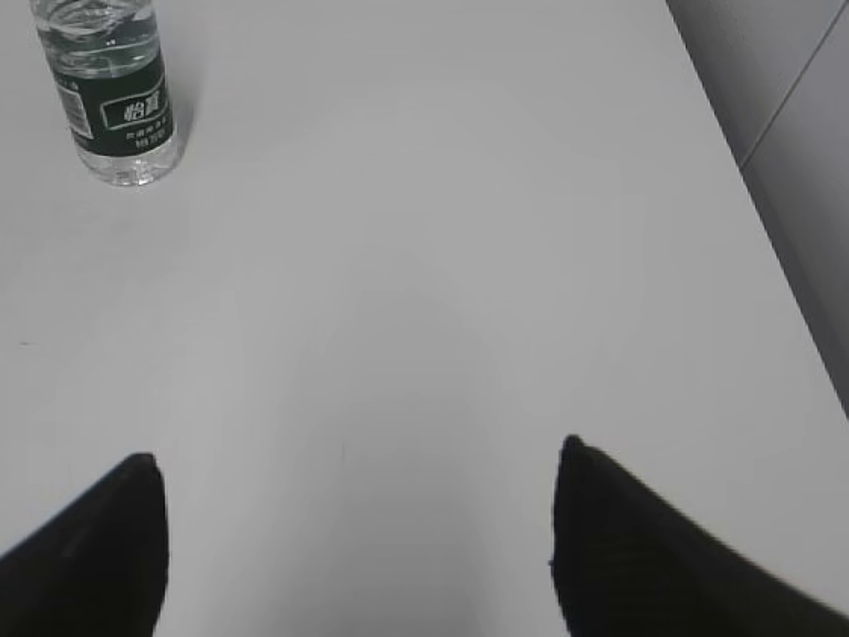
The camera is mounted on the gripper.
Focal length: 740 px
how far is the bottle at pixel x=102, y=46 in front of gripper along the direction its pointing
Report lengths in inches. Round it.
12 inches.
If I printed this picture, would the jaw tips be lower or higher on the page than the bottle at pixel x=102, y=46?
Lower.
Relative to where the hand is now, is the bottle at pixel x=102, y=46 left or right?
Left.
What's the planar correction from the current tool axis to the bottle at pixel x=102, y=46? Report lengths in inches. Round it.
5 inches left; 2 inches up.
